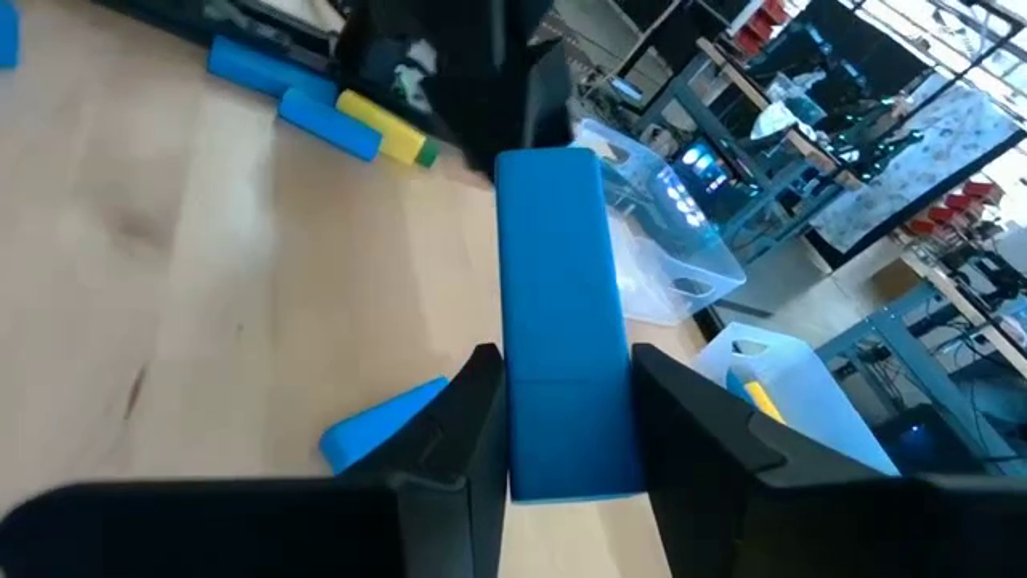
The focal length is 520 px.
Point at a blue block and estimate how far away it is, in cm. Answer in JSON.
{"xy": [575, 463], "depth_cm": 9.2}
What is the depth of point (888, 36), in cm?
337.1
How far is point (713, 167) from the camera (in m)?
3.194
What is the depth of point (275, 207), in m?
0.321
